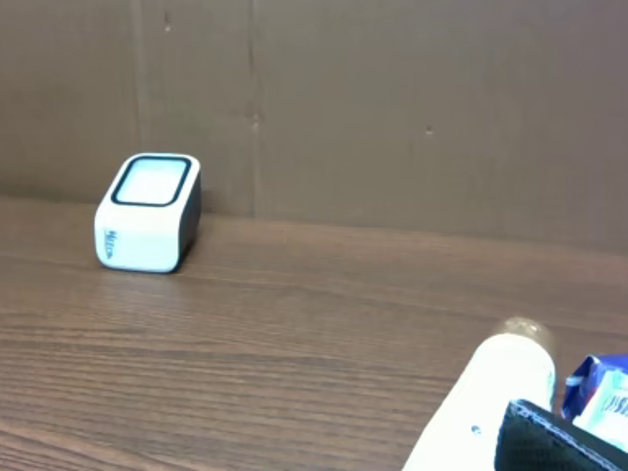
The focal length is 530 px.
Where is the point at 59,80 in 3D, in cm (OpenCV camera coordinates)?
(-32.5, -19.9, 63.6)

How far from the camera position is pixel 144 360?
0.396 m

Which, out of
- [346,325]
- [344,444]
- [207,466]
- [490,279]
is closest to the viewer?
[207,466]

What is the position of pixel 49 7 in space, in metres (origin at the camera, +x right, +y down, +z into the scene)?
(-0.320, -0.278, 0.600)

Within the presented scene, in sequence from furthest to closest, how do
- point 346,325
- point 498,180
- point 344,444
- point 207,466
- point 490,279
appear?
point 498,180
point 490,279
point 346,325
point 344,444
point 207,466

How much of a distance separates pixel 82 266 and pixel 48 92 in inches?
10.62

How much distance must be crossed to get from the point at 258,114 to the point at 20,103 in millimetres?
330

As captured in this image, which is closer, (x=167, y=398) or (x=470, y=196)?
(x=167, y=398)

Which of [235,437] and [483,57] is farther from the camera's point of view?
[483,57]

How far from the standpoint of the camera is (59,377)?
0.373 m

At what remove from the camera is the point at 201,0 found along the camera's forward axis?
573mm

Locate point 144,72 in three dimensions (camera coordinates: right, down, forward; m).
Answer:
(-0.205, -0.197, 0.615)

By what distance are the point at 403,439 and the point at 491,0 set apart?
1.375ft

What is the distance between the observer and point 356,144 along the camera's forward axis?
0.614m

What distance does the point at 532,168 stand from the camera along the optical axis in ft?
1.961

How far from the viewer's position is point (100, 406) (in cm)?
34.9

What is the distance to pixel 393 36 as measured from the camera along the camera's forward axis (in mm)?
562

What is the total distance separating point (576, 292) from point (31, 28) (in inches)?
26.54

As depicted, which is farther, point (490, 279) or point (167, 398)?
point (490, 279)

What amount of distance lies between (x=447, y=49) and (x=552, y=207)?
0.206 m

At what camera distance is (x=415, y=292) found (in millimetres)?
516

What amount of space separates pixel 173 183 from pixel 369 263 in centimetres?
22.1

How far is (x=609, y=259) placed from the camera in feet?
1.952
